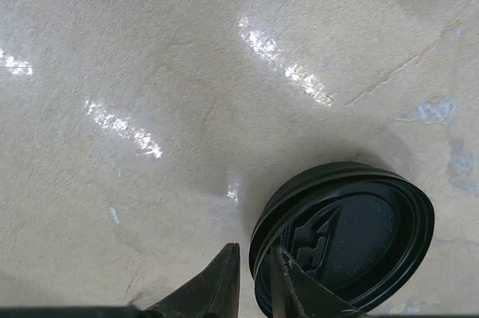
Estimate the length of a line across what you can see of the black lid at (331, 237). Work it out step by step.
Real size ≈ 9.2 cm
Endpoints: (251, 244), (432, 230)
Apparent size = √((432 − 251)² + (244 − 230)²) = 182 px
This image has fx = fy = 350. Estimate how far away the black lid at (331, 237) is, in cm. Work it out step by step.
Depth = focal length × real size / apparent size = 350 × 9.2 / 182 = 17.7 cm
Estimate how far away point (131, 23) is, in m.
0.127
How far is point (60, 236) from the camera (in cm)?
16.9
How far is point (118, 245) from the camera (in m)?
0.176
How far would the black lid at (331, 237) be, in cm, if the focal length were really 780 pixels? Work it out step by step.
Depth = focal length × real size / apparent size = 780 × 9.2 / 182 = 39.4 cm
